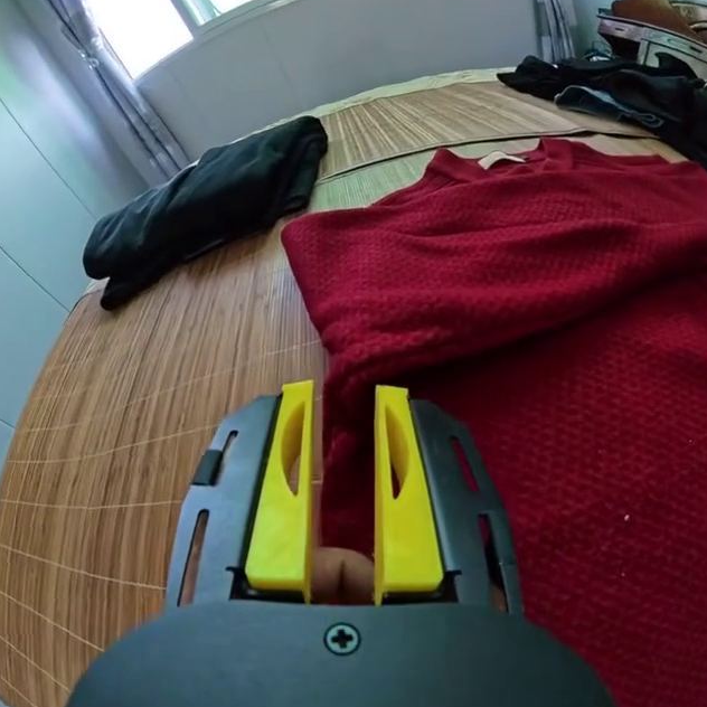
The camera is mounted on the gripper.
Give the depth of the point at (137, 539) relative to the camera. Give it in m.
0.189 m.

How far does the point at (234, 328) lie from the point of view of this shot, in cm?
30.2 cm.

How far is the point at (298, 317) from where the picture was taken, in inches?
11.0 in.

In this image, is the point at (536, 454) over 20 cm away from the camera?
Nope.

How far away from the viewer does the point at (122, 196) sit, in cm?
142.4 cm.

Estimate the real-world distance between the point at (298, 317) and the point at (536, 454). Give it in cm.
21.6 cm.

